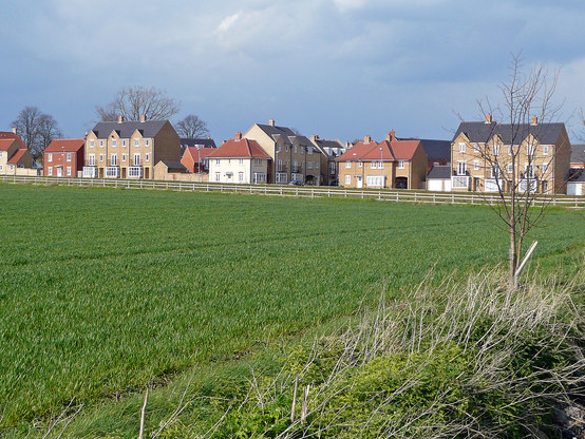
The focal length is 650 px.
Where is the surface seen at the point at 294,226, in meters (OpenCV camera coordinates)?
(0.07, 0.31, 29.08)

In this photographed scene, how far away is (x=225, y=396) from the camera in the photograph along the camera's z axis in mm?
5983

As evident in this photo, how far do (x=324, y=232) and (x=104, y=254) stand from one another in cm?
1115

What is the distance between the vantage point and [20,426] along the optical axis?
5.15 metres

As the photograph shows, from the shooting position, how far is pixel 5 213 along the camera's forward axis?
98.8 feet

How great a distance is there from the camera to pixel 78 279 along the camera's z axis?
13.0m

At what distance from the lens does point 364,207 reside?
1863 inches

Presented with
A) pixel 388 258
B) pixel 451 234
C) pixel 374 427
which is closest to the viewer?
pixel 374 427

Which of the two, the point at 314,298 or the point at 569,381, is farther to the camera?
the point at 314,298

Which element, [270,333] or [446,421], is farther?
[270,333]

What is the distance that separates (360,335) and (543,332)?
10.2 ft

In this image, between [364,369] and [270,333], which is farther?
[270,333]

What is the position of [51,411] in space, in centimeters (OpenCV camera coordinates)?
(-209, 166, 560)

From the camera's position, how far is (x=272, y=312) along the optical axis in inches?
395

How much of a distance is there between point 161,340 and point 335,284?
225 inches

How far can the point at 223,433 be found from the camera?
4.34 meters

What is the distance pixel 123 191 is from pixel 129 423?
57565 millimetres

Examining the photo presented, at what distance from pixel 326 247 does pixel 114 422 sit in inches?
627

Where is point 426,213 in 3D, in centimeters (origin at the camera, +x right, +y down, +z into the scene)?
(852, -37, 4172)

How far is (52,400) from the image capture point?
18.9 feet

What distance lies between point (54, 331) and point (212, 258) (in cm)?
907

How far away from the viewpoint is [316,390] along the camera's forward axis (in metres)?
4.95

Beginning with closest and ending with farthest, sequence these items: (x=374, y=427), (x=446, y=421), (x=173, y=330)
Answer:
(x=374, y=427), (x=446, y=421), (x=173, y=330)
